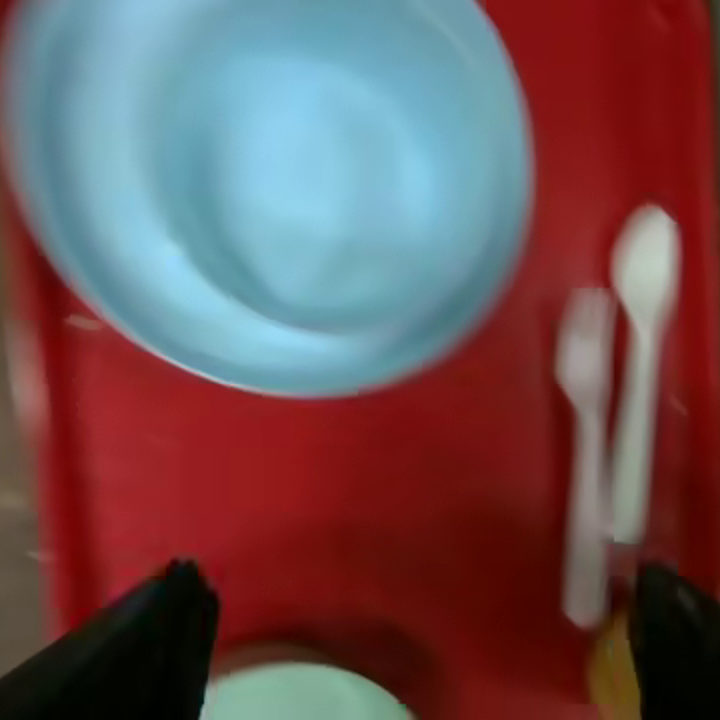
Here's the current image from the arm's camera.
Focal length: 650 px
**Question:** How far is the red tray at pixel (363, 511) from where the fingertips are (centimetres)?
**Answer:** About 17.9 centimetres from the red tray at pixel (363, 511).

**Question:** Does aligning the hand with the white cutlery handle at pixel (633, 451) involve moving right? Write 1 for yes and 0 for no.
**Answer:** 1

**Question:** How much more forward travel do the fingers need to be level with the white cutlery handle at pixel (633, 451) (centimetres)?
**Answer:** Around 18.8 centimetres to go.

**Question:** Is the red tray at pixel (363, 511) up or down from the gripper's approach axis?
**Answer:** To aim directly at the red tray at pixel (363, 511), the end effector must shift, in its own frame, down.

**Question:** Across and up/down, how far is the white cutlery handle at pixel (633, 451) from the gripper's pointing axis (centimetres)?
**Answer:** To line the gripper up with the white cutlery handle at pixel (633, 451) in its own frame, it should move 10.0 centimetres right and 10.1 centimetres down.

